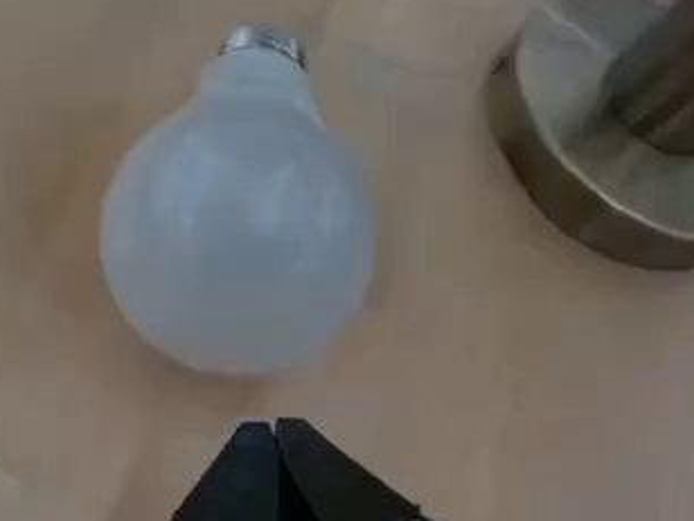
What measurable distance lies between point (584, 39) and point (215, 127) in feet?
0.506

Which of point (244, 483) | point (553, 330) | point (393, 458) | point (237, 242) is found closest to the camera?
point (244, 483)

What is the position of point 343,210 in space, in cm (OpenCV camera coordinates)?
(-0.1, -1.0, 14.8)

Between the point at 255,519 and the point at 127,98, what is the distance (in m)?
0.160

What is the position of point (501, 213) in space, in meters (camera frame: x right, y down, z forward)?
(0.045, -0.014, 0.234)

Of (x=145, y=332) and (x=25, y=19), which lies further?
(x=25, y=19)

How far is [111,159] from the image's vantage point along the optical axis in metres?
0.192

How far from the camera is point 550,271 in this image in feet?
0.755

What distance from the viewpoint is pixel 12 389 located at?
153mm

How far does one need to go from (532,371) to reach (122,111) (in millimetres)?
134

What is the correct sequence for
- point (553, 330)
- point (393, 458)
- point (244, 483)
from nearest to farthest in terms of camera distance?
point (244, 483) → point (393, 458) → point (553, 330)

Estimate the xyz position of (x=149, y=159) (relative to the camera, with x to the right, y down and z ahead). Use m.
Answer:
(-0.039, -0.020, 0.142)

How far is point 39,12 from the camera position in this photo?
205 mm

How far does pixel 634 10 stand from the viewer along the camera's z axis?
0.268m

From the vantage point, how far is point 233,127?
0.145 meters

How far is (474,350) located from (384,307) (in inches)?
1.08

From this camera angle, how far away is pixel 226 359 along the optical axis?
0.462 feet

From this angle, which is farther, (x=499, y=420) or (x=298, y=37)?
(x=298, y=37)

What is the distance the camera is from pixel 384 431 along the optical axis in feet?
0.606

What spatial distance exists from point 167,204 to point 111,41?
0.097 meters

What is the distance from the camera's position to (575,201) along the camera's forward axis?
9.02 inches

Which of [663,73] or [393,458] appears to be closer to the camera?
[393,458]

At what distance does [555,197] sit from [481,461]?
0.085 m
